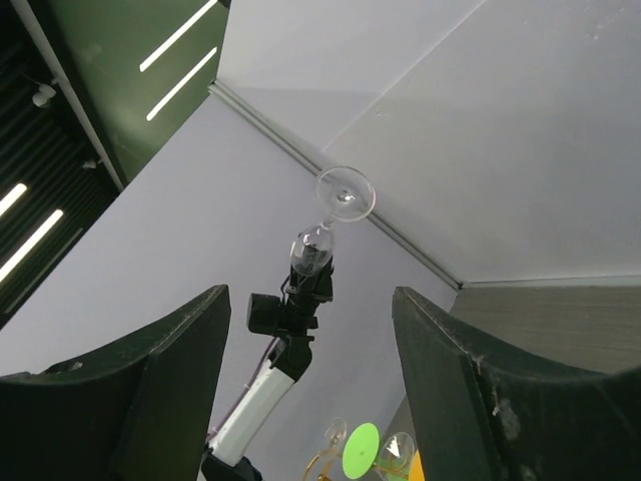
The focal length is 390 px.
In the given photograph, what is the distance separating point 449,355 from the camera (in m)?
0.09

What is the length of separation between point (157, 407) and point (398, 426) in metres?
1.09

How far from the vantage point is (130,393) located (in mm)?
71

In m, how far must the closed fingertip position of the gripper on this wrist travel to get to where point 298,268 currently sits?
0.45

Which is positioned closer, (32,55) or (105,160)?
(32,55)

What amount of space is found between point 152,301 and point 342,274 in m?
0.52

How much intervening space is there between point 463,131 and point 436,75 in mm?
124

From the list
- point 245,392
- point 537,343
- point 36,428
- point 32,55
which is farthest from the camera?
point 32,55

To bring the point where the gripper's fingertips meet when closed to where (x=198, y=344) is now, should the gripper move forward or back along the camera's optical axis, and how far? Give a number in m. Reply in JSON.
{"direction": "back", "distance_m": 0.038}

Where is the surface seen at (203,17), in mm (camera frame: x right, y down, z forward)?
(-362, -739, 1267)

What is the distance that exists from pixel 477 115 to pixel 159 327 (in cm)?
69.9

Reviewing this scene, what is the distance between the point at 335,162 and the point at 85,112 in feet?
7.65

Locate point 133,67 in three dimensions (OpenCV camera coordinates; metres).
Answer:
(-0.875, -0.855, 1.880)

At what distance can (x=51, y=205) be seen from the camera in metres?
3.57

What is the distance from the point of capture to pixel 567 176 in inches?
26.30

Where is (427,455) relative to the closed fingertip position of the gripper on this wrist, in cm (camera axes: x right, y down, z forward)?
(3.2, 3.8, -4.5)

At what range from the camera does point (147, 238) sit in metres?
0.99

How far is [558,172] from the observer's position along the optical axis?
0.67 m

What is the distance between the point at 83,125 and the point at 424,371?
3.52 m

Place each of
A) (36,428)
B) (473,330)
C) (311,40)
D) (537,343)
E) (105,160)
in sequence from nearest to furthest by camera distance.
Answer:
(36,428), (473,330), (311,40), (537,343), (105,160)

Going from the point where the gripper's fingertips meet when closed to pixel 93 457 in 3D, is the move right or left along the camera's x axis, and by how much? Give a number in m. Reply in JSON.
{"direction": "left", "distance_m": 0.034}

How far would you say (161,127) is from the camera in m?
2.36

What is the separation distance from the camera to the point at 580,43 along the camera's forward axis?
48.7 cm

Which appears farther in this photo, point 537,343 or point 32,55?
point 32,55

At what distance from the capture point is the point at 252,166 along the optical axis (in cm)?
110.5

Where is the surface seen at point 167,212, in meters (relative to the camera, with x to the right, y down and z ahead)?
(-0.381, -0.083, 1.015)

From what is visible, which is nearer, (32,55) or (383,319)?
(383,319)
